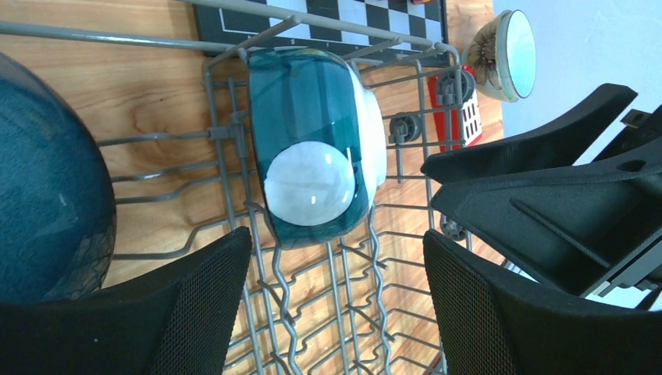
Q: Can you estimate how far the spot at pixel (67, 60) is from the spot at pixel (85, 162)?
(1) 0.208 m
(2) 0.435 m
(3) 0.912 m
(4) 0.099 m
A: 4
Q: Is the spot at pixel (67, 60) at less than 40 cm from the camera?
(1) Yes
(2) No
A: 1
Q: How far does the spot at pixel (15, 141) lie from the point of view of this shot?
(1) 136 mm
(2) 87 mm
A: 2
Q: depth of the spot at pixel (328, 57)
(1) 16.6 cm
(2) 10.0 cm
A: 1
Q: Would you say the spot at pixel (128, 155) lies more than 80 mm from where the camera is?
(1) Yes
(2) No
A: 1
